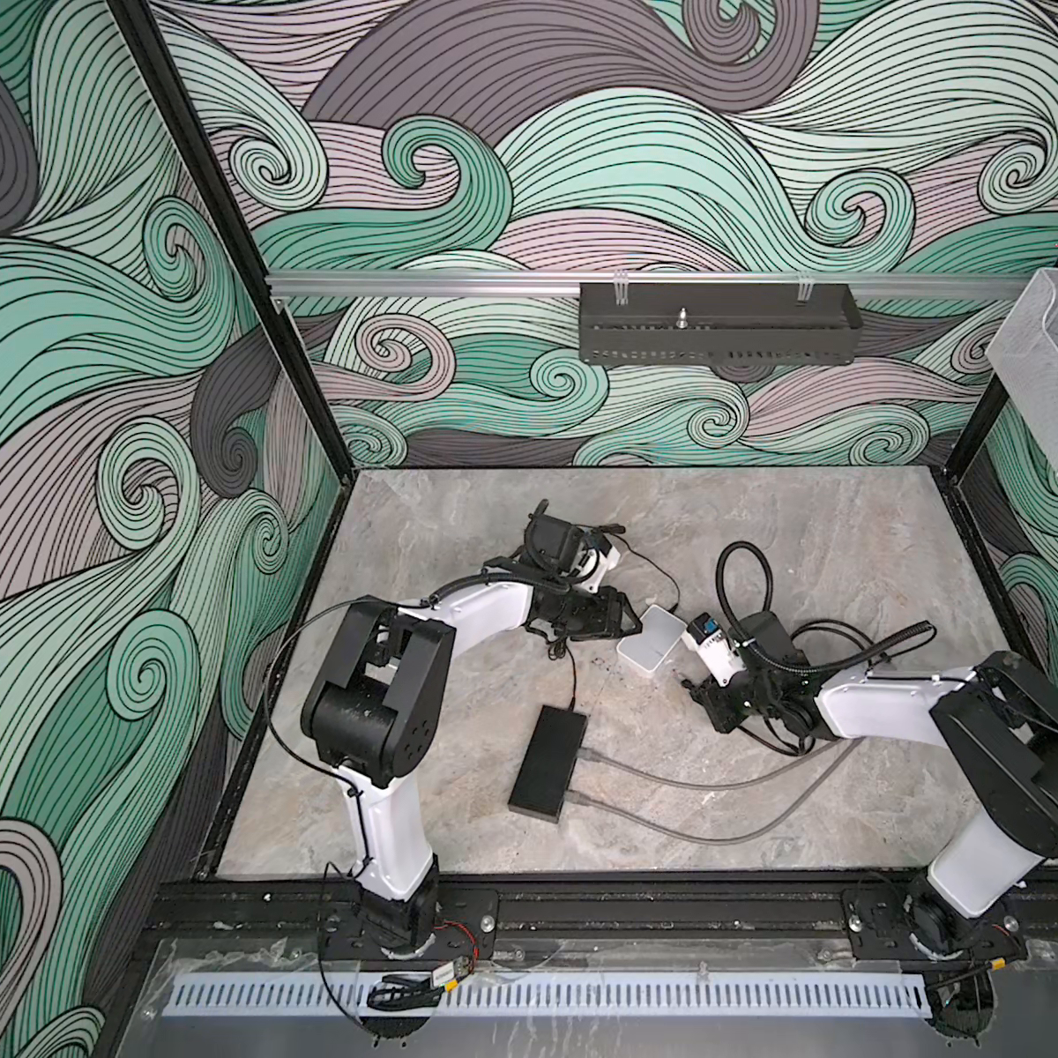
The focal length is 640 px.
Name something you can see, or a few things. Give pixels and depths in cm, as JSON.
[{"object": "grey ethernet cable", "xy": [591, 755], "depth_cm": 87.3}, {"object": "white slotted cable duct", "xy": [188, 994], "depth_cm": 70.4}]
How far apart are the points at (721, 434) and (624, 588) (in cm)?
38.3
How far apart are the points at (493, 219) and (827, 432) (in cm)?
70.7
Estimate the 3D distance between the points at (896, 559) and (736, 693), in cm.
46.5
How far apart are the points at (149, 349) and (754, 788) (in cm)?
94.0
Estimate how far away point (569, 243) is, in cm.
96.1
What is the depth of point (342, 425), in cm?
120.9
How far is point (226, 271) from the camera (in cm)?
92.2
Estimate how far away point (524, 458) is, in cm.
125.8
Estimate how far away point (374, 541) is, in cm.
114.1
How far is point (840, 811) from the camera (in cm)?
84.1
